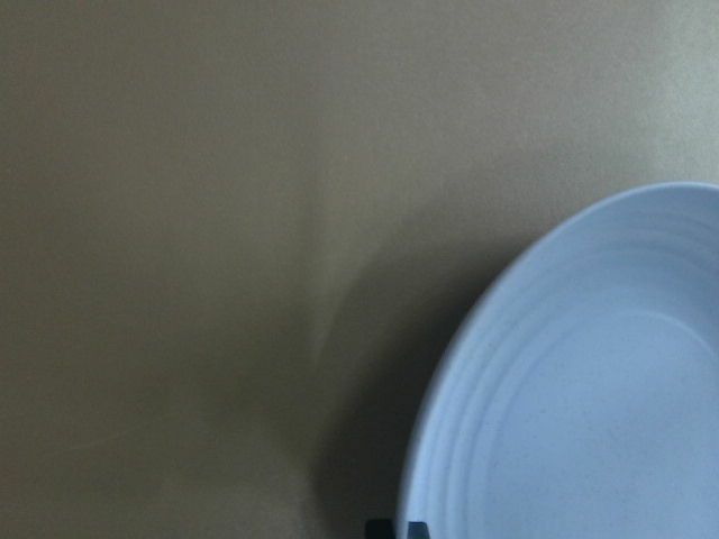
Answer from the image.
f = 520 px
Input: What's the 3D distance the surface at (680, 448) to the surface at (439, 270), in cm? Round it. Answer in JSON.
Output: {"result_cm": 12}
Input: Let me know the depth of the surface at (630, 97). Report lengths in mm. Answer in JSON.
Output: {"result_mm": 209}
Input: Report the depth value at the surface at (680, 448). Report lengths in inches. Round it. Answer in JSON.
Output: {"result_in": 8}
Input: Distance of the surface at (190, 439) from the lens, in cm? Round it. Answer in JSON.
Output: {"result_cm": 16}
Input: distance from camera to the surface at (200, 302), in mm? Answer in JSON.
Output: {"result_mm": 157}
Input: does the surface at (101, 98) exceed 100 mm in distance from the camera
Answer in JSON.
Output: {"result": true}
